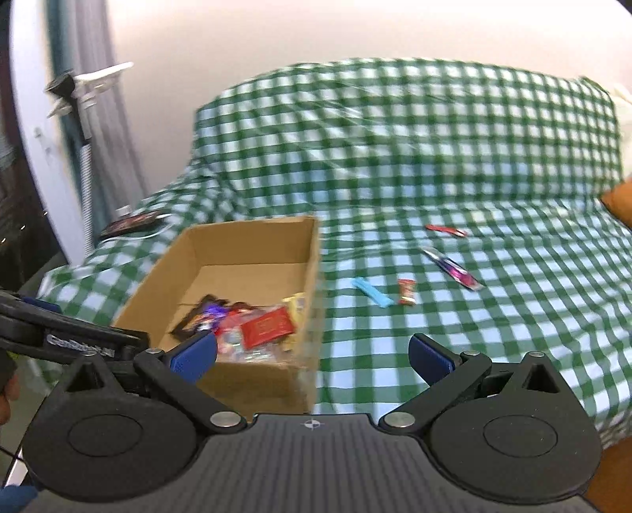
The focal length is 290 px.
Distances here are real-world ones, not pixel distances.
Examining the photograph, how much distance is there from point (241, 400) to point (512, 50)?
1179 mm

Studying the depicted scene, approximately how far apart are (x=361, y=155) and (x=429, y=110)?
0.230 meters

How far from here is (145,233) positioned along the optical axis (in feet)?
1.739

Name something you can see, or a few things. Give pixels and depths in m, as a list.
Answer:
- red stick (445, 230): 0.671 m
- small orange-red candy (407, 291): 0.522 m
- red packet (269, 326): 0.419 m
- blue stick (372, 292): 0.540 m
- open cardboard box (312, 268): 0.412 m
- purple-red long wrapper (452, 268): 0.549 m

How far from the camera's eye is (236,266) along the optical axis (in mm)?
621

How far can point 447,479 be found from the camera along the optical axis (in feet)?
0.124

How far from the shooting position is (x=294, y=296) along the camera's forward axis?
1.613ft

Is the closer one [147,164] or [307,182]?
[307,182]

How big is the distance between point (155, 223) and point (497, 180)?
2.855 ft

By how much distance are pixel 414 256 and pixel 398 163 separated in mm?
276

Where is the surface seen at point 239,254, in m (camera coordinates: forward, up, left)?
(0.612, 0.020, 0.157)

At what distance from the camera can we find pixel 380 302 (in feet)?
1.681

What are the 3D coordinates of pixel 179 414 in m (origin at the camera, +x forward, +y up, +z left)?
(0.055, -0.033, 0.030)

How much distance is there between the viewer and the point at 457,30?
0.621 metres

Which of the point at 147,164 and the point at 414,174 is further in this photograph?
the point at 147,164

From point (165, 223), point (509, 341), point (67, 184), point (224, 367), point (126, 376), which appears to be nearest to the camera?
point (126, 376)

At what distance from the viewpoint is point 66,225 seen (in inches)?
34.87

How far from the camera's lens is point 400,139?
2.303 feet
